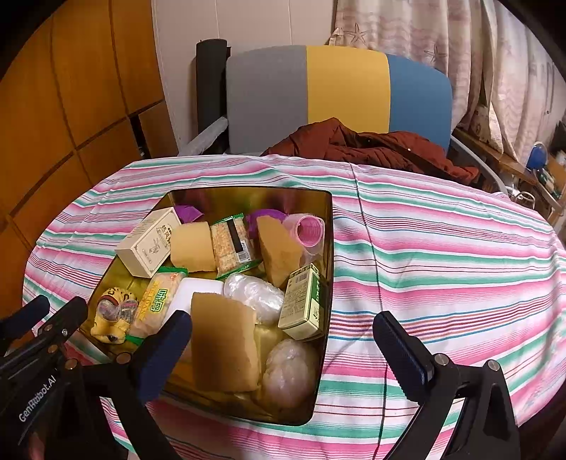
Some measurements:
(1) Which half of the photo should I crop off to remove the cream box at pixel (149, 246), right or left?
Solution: Left
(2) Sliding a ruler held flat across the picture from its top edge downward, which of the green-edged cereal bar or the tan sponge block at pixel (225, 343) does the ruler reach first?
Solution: The green-edged cereal bar
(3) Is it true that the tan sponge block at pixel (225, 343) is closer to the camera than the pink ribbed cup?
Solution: Yes
